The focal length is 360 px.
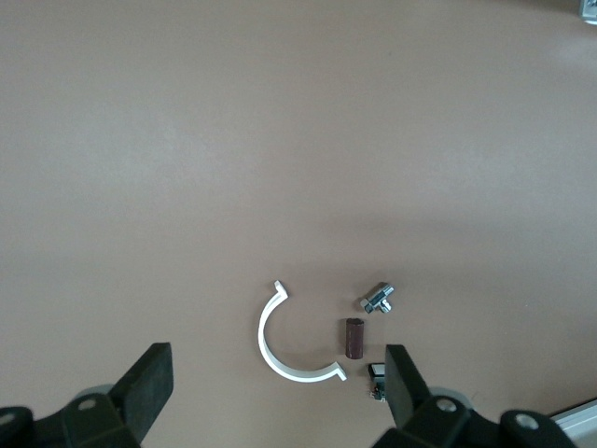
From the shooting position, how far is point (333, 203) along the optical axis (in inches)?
23.08

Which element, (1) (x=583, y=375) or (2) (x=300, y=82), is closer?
(2) (x=300, y=82)

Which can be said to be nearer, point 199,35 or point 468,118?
point 199,35

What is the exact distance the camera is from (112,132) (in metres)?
0.552

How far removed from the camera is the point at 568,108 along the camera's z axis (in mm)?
593

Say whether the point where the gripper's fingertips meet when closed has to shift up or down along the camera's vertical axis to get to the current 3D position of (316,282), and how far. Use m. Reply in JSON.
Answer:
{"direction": "down", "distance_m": 0.028}

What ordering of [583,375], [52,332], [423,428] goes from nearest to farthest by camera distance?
[423,428] < [52,332] < [583,375]

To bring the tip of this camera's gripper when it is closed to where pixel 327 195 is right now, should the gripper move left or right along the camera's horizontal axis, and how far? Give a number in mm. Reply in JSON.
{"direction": "right", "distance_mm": 53}

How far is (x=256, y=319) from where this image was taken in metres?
0.600

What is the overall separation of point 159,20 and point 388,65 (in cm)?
35.7

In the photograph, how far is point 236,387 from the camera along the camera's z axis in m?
0.612

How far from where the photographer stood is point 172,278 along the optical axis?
58.4 cm

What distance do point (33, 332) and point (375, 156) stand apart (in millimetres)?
623

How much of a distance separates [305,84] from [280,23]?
0.098 m

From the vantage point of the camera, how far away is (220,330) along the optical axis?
0.599m

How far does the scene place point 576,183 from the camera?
0.609 m

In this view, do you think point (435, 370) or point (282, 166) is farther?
point (435, 370)

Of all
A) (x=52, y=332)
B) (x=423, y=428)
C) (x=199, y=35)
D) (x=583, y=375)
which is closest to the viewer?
(x=423, y=428)

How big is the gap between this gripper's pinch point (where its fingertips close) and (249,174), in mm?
440

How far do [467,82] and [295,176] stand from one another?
317 mm

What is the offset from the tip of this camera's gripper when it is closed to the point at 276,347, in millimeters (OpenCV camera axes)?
(-32, 139, 444)

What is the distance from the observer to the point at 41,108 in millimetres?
542

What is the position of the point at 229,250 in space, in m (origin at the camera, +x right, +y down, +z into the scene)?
(-0.115, 0.037, 0.585)

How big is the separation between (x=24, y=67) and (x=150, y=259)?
13.35 inches

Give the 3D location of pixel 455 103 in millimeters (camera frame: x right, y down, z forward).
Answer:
(249, -201, 580)

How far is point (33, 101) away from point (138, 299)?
0.340 meters

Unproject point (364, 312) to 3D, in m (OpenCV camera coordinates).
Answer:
(0.106, 0.142, 0.610)
